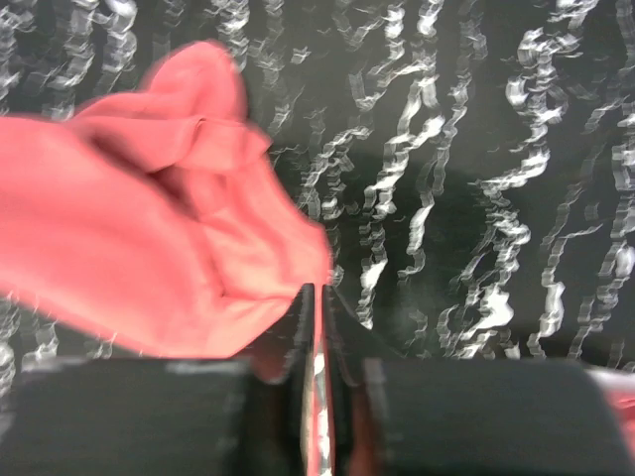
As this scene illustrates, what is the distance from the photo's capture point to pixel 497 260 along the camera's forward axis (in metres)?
0.38

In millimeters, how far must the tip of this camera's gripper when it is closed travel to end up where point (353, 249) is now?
253

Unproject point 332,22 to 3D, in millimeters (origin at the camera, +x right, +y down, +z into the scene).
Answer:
(12, -234, 410)

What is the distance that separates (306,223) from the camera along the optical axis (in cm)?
39.9

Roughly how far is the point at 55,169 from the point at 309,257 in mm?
229

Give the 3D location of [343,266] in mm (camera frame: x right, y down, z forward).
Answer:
(23, 25, 399)

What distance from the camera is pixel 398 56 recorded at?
40.0 centimetres

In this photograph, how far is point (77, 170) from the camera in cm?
31.1

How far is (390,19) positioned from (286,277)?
0.29 m

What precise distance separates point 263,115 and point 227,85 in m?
0.05

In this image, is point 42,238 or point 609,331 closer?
point 42,238

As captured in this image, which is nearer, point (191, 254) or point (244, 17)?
point (191, 254)

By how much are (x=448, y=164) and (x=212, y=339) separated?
11.61 inches

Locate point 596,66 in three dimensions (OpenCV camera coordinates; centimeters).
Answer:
(27.1, -17.3, 37.8)

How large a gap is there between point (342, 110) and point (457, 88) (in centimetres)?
11.9

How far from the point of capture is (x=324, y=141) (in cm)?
40.6

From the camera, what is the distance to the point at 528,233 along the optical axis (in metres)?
0.38

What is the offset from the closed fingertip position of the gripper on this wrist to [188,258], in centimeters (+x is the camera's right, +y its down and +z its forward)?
(-12.8, -0.4, 22.7)

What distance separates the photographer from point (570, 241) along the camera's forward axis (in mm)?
376

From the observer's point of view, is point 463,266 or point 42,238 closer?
point 42,238

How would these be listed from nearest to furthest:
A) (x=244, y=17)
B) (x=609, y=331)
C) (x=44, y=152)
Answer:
(x=44, y=152) < (x=609, y=331) < (x=244, y=17)

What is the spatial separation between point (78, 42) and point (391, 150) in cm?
38.0

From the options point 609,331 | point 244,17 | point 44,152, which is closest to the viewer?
point 44,152

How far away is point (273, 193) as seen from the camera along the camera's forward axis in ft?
1.31

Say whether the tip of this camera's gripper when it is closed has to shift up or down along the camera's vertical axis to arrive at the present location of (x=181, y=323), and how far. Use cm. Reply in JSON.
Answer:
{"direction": "down", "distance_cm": 6.0}

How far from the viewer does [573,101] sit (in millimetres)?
379

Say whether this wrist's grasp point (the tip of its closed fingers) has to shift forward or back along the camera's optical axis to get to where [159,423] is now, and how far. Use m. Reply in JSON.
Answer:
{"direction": "back", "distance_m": 0.115}
